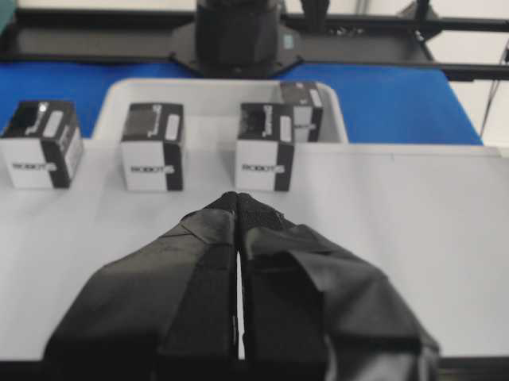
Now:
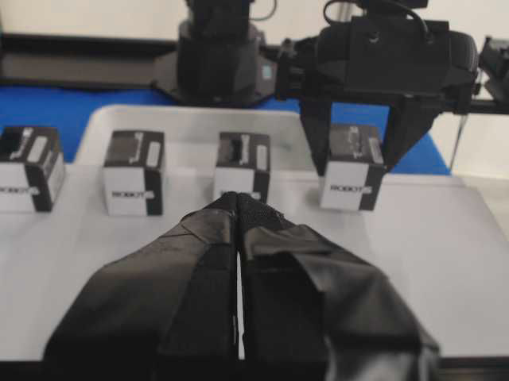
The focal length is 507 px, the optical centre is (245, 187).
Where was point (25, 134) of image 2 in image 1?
[41, 109]
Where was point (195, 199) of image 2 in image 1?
[216, 173]
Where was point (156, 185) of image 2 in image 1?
[176, 159]
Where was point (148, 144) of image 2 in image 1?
[167, 117]
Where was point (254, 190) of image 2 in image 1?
[278, 164]
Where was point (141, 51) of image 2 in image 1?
[158, 23]
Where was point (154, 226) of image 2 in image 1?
[174, 202]
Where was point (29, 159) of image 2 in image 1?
[45, 134]
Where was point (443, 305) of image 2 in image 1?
[479, 281]
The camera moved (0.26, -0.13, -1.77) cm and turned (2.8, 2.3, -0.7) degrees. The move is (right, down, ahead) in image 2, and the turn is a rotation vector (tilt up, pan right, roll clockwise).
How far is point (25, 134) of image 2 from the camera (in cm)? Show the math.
In image 1: (41, 109)
Lens distortion: small
Without the rotation = (41, 109) rotated by (-2.8, -2.3, 0.7) degrees = (19, 130)
Parallax in x = 19 - 25 = -6 px, too small to triangulate
Depth ≈ 43.3 cm
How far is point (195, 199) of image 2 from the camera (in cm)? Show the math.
In image 1: (216, 173)
Lens distortion: small
Without the rotation = (216, 173) rotated by (-2.8, -2.3, 0.7) degrees = (196, 197)
Parallax in y = 197 - 199 = -2 px, too small to triangulate
Depth ≈ 46.1 cm
